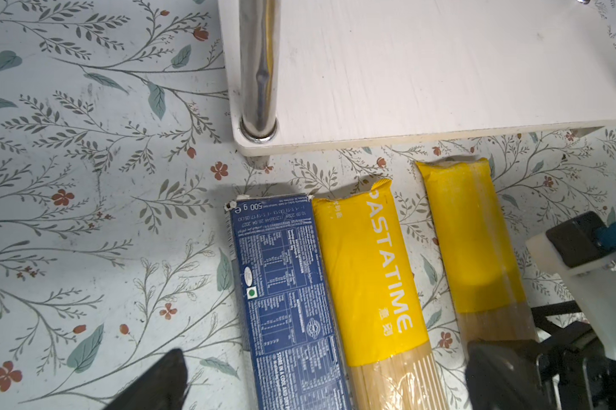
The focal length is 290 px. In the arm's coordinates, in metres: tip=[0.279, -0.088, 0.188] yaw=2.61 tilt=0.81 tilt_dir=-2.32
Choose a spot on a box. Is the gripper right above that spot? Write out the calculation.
Box: at (285, 298)
Where the gripper would land: (284, 328)
Error right in the image ≈ 0.000 m
Error up in the image ≈ 0.021 m
Image right, in the arm's axes = (cos(yaw), sin(yaw)) = (cos(2.61), sin(2.61)) = (-0.862, 0.507)
Image up, in the arm's axes = (-sin(yaw), cos(yaw)) = (-0.507, -0.862)
Move = error right × image right + error up × image up = 0.000 × (-0.862, 0.507) + 0.021 × (-0.507, -0.862) = (-0.011, -0.018) m
New position = tip + move = (0.279, -0.088) + (-0.011, -0.018) = (0.268, -0.106) m
Distance to move = √((-0.011)² + (-0.018)²) = 0.021 m
Lined up (within 0.02 m)? 0.021 ≥ 0.02, so no
